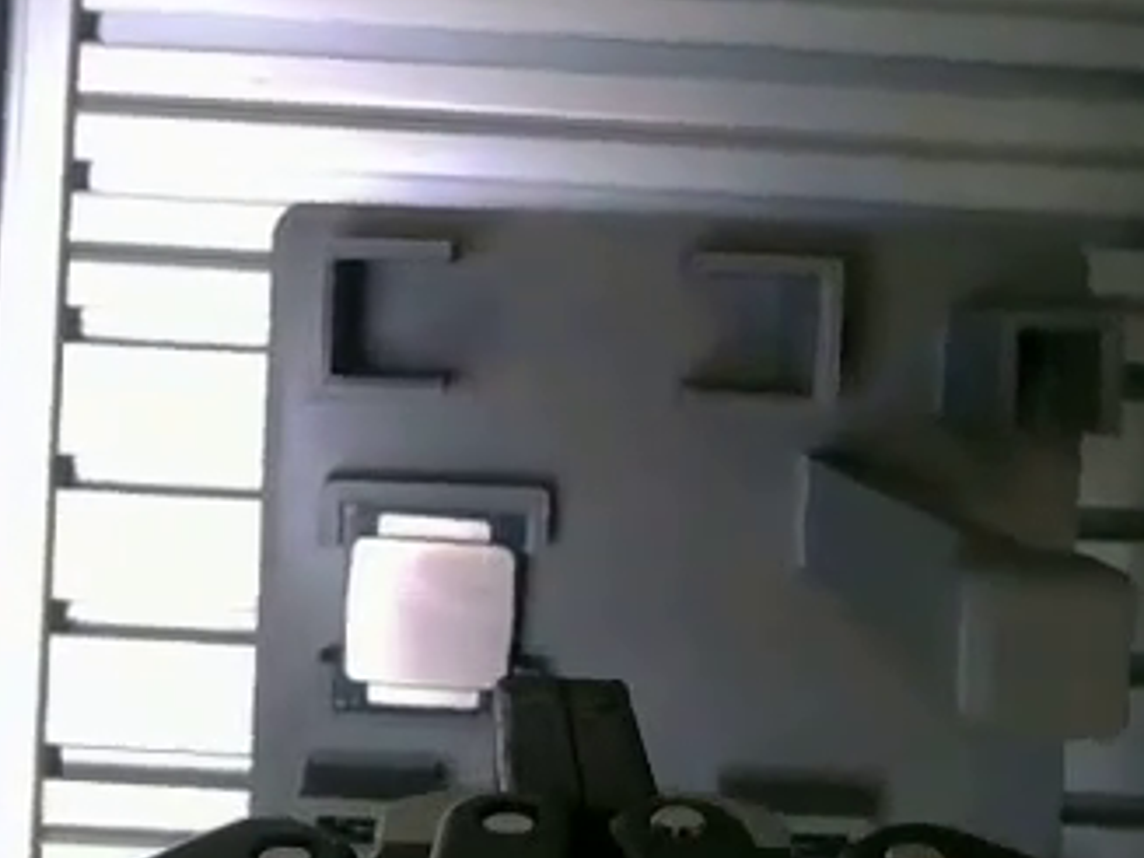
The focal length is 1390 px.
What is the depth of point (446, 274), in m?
0.365
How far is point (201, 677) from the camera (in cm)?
37.4
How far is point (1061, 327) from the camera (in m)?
0.330
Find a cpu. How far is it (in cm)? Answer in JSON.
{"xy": [425, 618], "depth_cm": 35.2}
